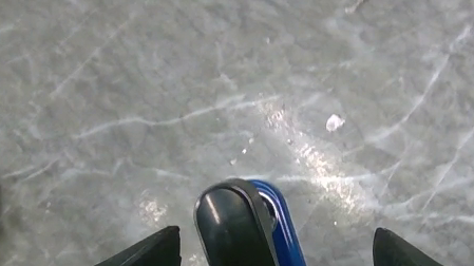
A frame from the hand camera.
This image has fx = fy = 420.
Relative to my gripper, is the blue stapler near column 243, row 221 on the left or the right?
Left.
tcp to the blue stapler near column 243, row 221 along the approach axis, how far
19 mm.
